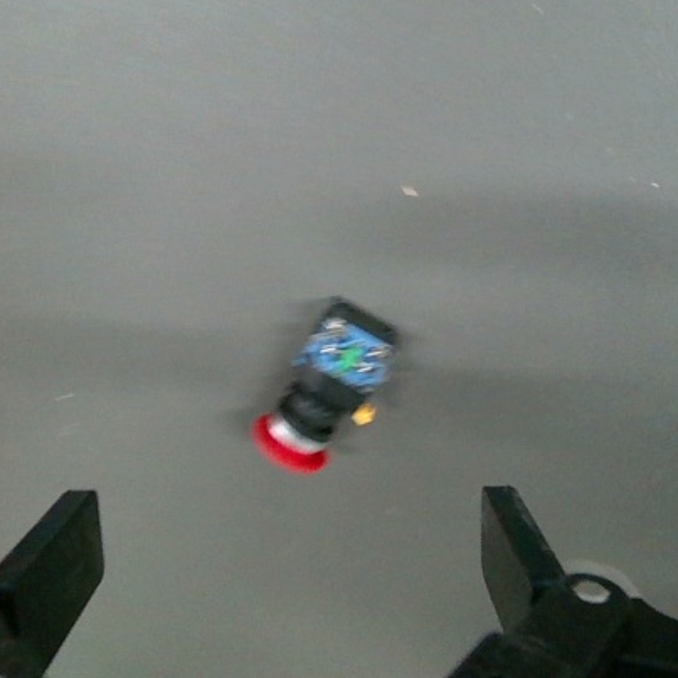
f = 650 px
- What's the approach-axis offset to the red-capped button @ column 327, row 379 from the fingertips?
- 0.126m or so.
